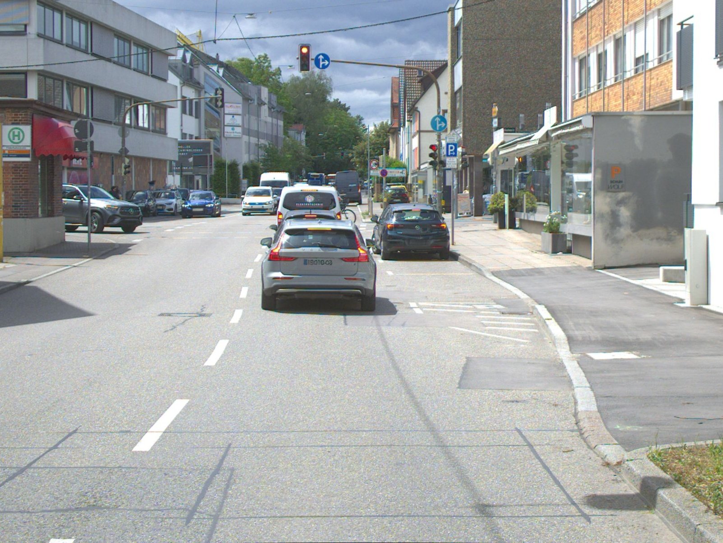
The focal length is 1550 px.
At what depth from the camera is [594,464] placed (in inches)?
391

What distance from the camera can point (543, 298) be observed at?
28513 mm

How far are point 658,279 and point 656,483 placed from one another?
22.8 meters

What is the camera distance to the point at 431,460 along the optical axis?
33.8ft

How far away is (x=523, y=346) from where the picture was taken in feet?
63.7

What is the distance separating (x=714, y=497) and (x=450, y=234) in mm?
32182

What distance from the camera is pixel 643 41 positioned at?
44378 millimetres

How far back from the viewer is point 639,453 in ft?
33.4

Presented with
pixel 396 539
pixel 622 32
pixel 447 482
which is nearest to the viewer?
pixel 396 539

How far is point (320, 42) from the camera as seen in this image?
54.1 metres

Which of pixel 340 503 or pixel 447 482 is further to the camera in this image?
pixel 447 482

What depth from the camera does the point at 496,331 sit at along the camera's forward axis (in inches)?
860

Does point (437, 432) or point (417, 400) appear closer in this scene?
point (437, 432)

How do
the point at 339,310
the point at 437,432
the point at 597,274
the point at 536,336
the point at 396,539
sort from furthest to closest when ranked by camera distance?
the point at 597,274, the point at 339,310, the point at 536,336, the point at 437,432, the point at 396,539

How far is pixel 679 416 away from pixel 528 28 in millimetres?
60954

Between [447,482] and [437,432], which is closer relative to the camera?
[447,482]

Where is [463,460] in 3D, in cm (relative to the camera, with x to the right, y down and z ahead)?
(67, 123, 1017)

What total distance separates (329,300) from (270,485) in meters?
15.7

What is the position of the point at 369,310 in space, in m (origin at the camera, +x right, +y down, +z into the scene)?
(0.14, 0.65, 25.89)

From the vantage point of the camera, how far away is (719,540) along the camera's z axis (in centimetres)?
715

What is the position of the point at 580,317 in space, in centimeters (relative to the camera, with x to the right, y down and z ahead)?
(326, 68, 2307)

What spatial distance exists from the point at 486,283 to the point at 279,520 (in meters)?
24.7

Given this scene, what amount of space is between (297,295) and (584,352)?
6.92m
